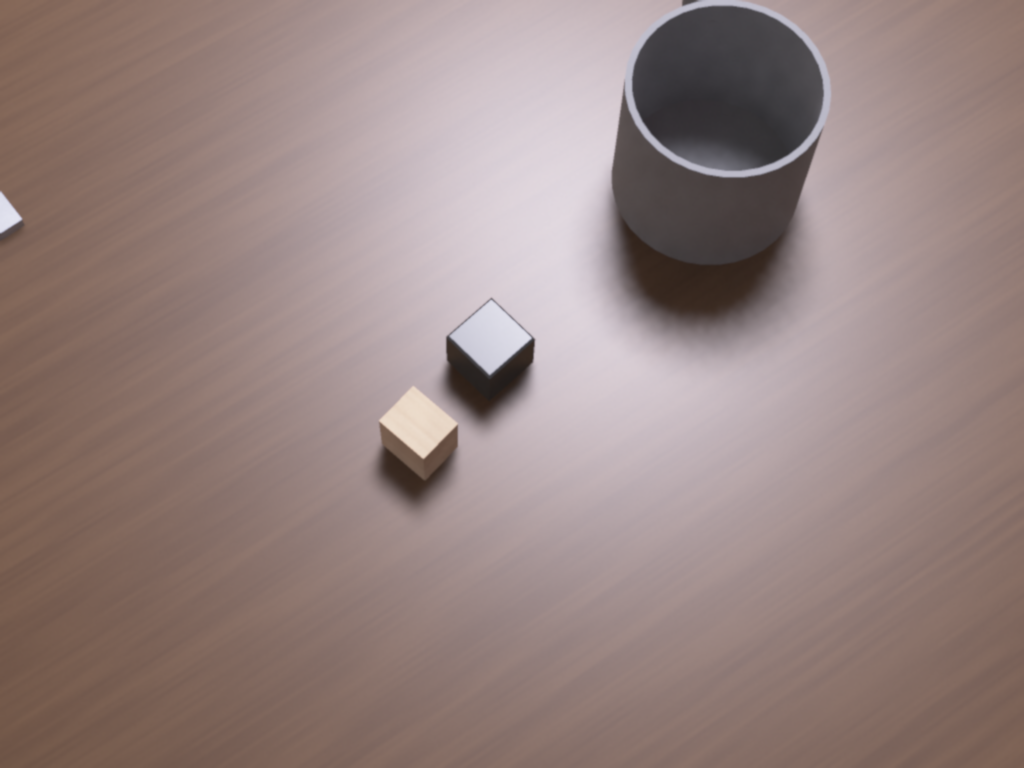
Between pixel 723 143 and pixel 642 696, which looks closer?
pixel 642 696

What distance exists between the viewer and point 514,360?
819 mm

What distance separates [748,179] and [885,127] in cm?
13.4

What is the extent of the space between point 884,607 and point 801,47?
245 mm

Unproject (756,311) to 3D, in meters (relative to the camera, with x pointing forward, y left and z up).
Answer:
(0.856, -0.111, 0.033)

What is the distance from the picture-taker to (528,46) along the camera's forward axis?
2.979ft

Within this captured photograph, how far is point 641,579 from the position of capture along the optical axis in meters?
0.81

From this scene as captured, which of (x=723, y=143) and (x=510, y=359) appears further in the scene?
(x=723, y=143)

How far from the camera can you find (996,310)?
0.86 meters

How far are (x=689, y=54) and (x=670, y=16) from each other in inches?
1.56

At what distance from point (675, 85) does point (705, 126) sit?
0.03m

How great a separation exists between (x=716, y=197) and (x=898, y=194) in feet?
0.40

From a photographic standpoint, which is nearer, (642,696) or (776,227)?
(642,696)

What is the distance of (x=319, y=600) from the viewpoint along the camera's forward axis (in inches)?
31.46

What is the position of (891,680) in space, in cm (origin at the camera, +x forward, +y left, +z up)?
(79.1, -16.0, -12.5)

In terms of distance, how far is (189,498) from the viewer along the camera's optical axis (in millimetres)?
815

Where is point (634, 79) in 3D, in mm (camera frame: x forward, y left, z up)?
(830, -54, 135)

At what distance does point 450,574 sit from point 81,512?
162mm

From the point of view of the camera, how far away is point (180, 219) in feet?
2.85

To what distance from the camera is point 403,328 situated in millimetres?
849

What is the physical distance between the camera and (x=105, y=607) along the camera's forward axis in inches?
31.33
